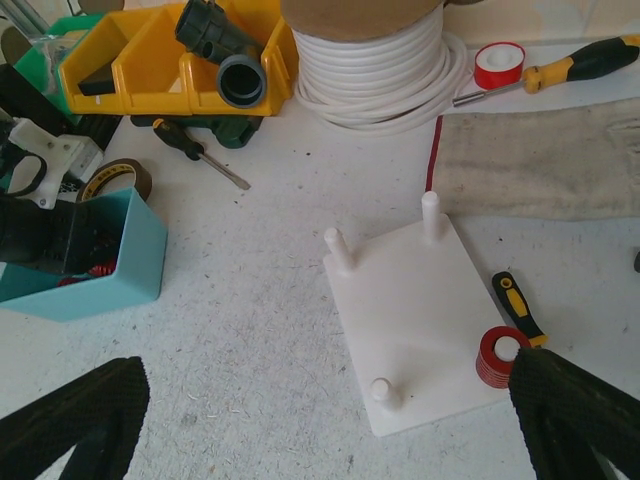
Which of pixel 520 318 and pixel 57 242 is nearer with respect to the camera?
pixel 520 318

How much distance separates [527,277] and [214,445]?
0.29m

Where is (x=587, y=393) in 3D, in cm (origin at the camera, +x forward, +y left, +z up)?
(6.7, -4.7, -2.7)

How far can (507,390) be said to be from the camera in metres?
0.27

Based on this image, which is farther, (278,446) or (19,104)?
(19,104)

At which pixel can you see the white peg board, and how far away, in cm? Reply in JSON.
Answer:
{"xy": [415, 300], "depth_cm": 32.4}

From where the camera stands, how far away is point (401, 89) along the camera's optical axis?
40.7 cm

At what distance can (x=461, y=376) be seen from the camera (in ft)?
0.93

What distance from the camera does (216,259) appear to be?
413 millimetres

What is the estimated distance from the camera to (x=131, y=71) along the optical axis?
529mm

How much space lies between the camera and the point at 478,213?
1.145ft

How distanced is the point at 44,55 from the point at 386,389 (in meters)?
0.73

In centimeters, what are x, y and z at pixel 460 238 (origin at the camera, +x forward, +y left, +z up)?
(35.0, -13.0, 0.0)

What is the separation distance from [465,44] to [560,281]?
1.062 feet

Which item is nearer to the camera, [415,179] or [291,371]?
[291,371]

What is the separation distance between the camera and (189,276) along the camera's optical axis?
41.2cm

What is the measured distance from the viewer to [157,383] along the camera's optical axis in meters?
0.36

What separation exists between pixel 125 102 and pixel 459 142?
0.45 m
